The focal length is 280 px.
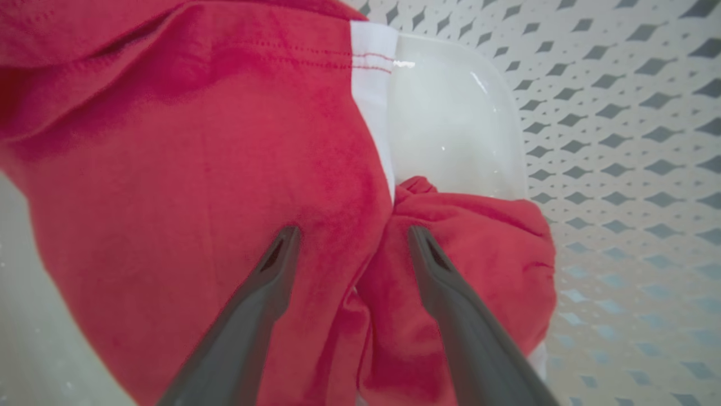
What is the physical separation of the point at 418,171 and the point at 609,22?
84 mm

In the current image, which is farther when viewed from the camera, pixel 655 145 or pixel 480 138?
pixel 480 138

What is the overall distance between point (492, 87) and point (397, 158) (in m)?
0.05

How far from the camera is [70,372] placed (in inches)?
4.08

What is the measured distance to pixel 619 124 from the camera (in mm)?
82

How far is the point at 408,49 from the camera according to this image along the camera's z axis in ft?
0.41

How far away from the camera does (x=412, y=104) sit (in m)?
0.13

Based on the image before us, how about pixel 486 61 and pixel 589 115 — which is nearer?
pixel 589 115

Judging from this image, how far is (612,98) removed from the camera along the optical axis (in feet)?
0.27

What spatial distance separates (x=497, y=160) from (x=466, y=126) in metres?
0.02

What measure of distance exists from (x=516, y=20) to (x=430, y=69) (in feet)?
0.13

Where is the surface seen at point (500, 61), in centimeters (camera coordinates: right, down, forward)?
(5.4, -5.3, 10.7)

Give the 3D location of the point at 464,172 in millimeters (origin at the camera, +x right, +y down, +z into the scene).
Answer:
(50, -12, 135)

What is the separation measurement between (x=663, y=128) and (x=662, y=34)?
0.082ft

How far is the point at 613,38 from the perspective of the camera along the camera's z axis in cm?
7.6

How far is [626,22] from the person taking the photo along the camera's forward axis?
71 millimetres

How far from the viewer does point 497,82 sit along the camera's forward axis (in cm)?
11.2

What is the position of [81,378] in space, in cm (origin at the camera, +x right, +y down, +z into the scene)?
(-11.4, 7.4, 10.5)

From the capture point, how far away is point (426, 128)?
0.14m

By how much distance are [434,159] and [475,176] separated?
21mm

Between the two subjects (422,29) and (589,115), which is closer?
(589,115)
